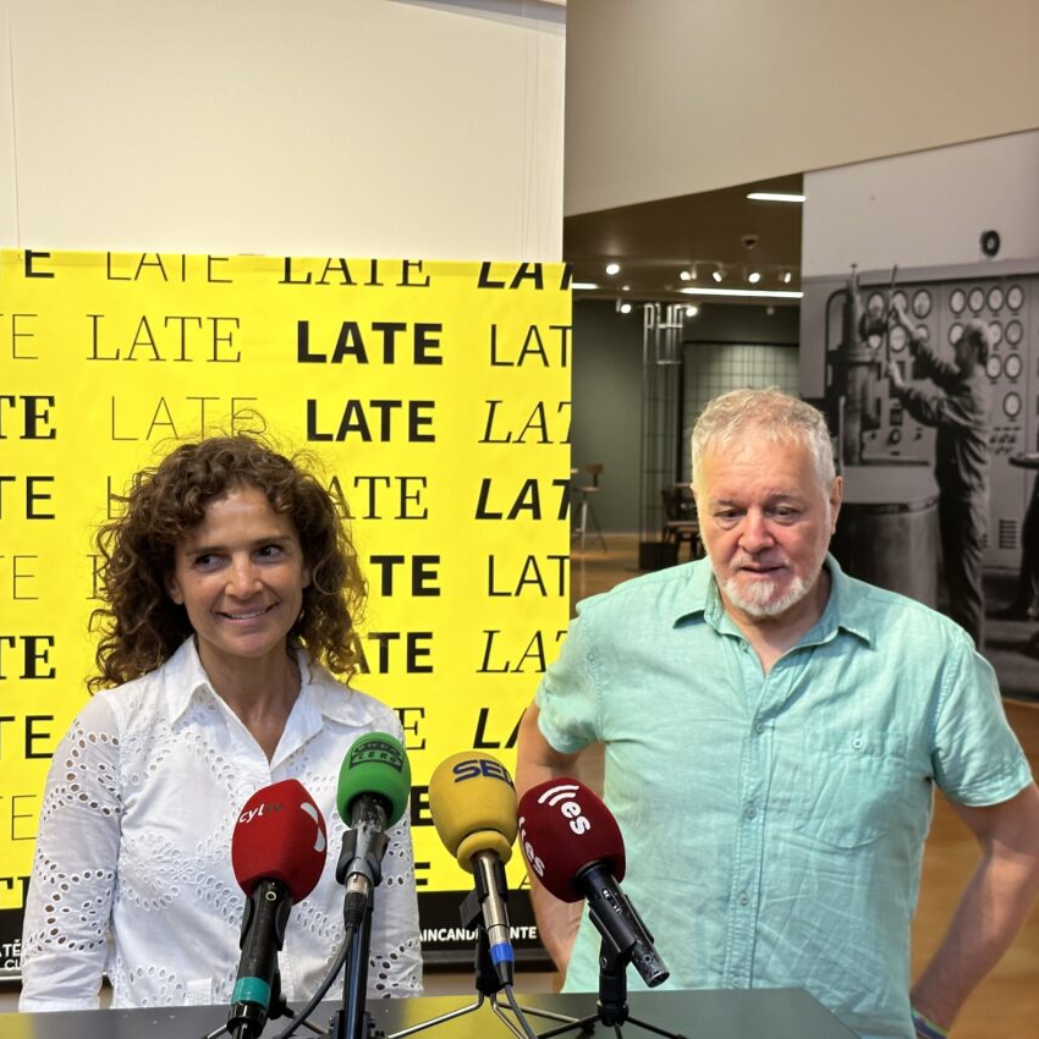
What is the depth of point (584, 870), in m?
1.191
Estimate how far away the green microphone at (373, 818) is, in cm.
125.9
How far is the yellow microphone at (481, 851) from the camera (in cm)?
123.7
